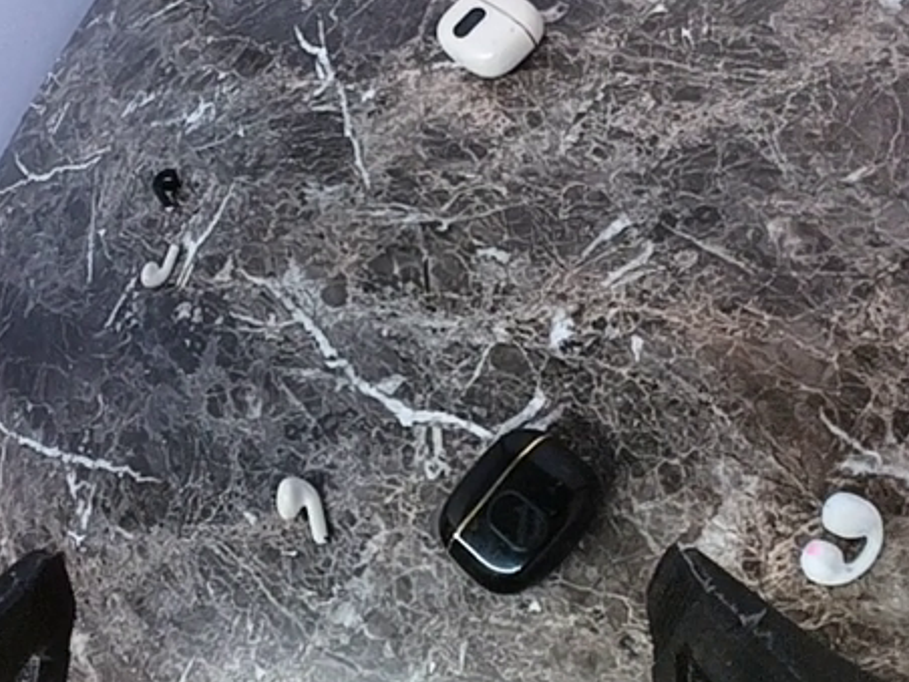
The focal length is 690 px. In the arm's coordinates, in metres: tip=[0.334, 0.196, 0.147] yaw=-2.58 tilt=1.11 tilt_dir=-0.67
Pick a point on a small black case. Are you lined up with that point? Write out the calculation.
Small black case: pixel (519, 512)
Spot straight below the gripper: (606, 605)
Offset right in the image ≈ -0.020 m
Offset up in the image ≈ 0.032 m
Image right, in the arm's axes = (cos(yaw), sin(yaw)) = (cos(-2.58), sin(-2.58)) = (-0.846, -0.533)
Image up, in the arm's axes = (-sin(yaw), cos(yaw)) = (0.533, -0.846)
Move = offset right × image right + offset up × image up = -0.020 × (-0.846, -0.533) + 0.032 × (0.533, -0.846) = (0.034, -0.016) m
Goal = tip + move = (0.334, 0.196) + (0.034, -0.016) = (0.368, 0.180) m
Distance to move = √(0.034² + (-0.016)²) = 0.038 m
Lined up (within 0.02 m)? 0.038 ≥ 0.02, so no
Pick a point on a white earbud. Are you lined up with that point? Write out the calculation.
White earbud: pixel (849, 516)
Spot straight below the gripper: (606, 605)
Offset right in the image ≈ 0.080 m
Offset up in the image ≈ 0.011 m
Image right, in the arm's axes = (cos(yaw), sin(yaw)) = (cos(-2.58), sin(-2.58)) = (-0.846, -0.533)
Image up, in the arm's axes = (-sin(yaw), cos(yaw)) = (0.533, -0.846)
Move = offset right × image right + offset up × image up = 0.080 × (-0.846, -0.533) + 0.011 × (0.533, -0.846) = (-0.062, -0.052) m
Goal = tip + move = (0.334, 0.196) + (-0.062, -0.052) = (0.272, 0.144) m
Distance to move = √((-0.062)² + (-0.052)²) = 0.081 m
Lined up (within 0.02 m)? 0.081 ≥ 0.02, so no
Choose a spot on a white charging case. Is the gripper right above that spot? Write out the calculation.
White charging case: pixel (491, 27)
Spot straight below the gripper: (606, 605)
Offset right in the image ≈ -0.003 m
Offset up in the image ≈ 0.244 m
Image right, in the arm's axes = (cos(yaw), sin(yaw)) = (cos(-2.58), sin(-2.58)) = (-0.846, -0.533)
Image up, in the arm's axes = (-sin(yaw), cos(yaw)) = (0.533, -0.846)
Move = offset right × image right + offset up × image up = -0.003 × (-0.846, -0.533) + 0.244 × (0.533, -0.846) = (0.133, -0.205) m
Goal = tip + move = (0.334, 0.196) + (0.133, -0.205) = (0.467, -0.009) m
Distance to move = √(0.133² + (-0.205)²) = 0.244 m
Lined up (within 0.02 m)? 0.244 ≥ 0.02, so no
